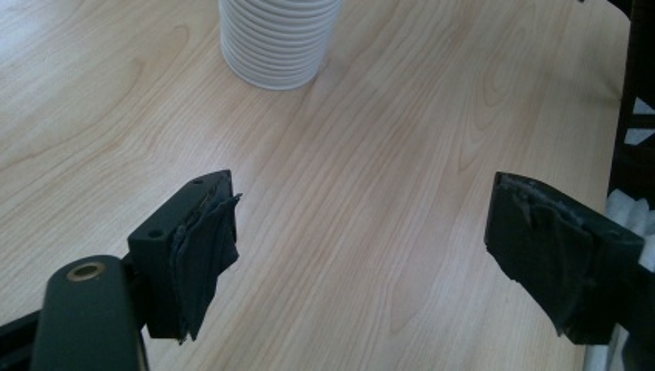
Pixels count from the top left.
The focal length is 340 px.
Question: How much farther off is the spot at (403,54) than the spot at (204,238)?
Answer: 202 mm

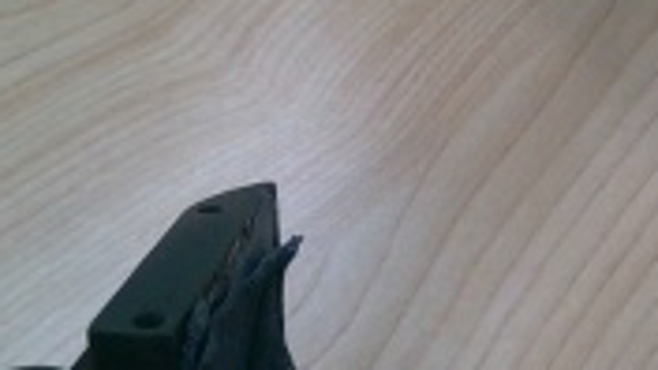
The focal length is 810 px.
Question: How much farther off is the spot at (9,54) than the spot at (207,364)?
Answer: 104 mm

